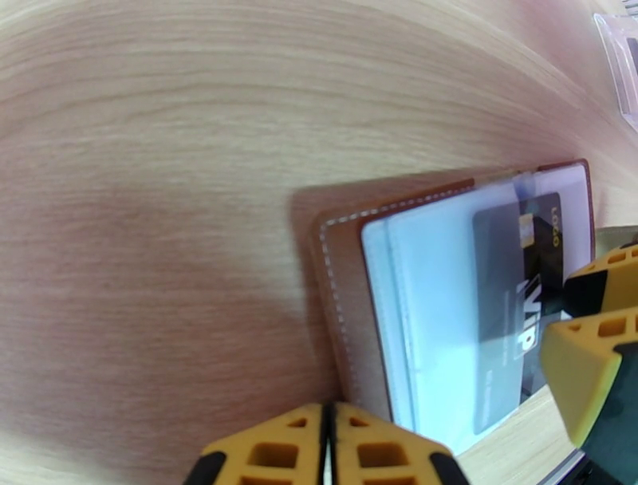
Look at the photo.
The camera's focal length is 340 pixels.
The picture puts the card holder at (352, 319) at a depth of 8 centimeters.
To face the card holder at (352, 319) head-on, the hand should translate 1 centimeter right and 3 centimeters up.
